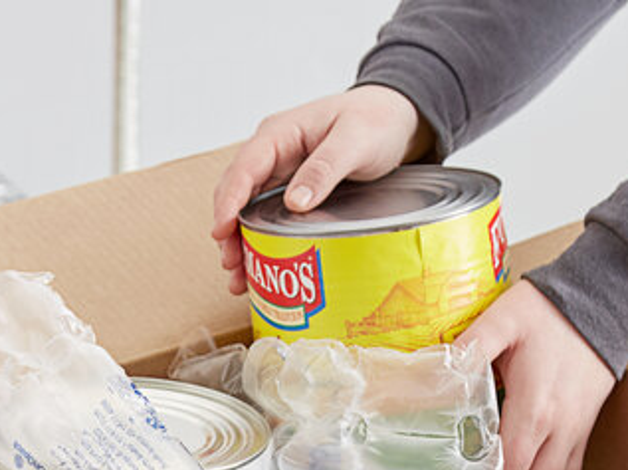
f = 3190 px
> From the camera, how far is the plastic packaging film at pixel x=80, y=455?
1.77 m
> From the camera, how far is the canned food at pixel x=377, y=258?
1.86 m
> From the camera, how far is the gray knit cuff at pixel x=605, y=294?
1.89 m
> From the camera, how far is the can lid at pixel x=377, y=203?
1.95 m
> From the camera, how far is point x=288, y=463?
1.89 m
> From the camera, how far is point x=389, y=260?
1.87 m
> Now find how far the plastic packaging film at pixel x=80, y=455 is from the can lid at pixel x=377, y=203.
0.30 m
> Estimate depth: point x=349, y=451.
1.88 m
